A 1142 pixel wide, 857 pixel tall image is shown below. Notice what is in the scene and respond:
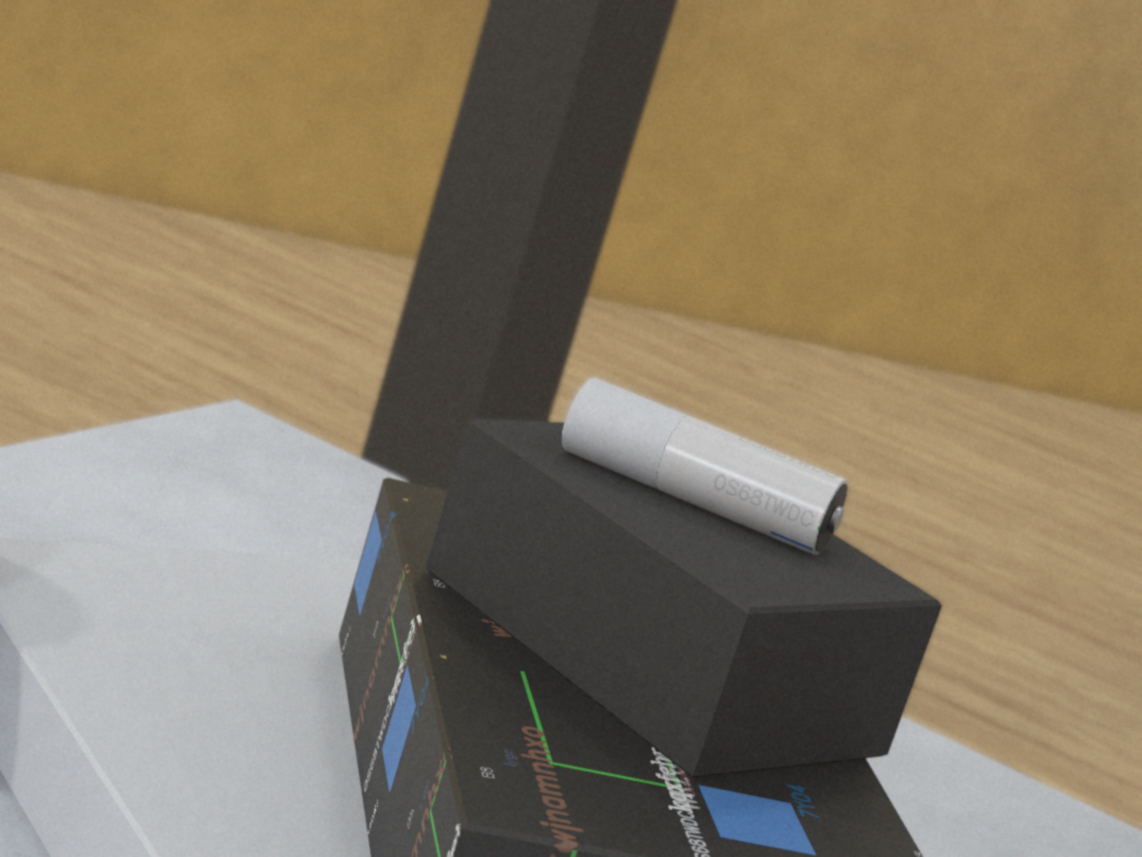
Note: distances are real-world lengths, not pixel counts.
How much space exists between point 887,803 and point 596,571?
0.206 feet

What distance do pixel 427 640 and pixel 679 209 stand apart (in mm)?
3305

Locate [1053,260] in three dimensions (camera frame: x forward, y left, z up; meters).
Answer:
(3.907, -0.813, 0.283)

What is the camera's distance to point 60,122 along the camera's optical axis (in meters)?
3.353

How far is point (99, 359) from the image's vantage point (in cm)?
269.3

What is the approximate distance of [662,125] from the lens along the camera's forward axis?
3.618m

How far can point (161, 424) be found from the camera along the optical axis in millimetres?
652

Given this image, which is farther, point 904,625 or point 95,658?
point 95,658

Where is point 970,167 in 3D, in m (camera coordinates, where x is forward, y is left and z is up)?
(3.798, -0.654, 0.428)

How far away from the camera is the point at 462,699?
0.382m

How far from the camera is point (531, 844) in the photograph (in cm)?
34.3

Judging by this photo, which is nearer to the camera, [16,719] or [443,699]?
[443,699]

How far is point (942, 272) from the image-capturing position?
385.5 centimetres

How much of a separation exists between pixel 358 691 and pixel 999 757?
1974mm

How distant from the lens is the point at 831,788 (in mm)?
391

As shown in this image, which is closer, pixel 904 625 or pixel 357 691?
pixel 904 625

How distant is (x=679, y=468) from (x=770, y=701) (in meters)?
0.046

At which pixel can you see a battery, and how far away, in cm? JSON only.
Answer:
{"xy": [705, 466], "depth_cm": 40.4}
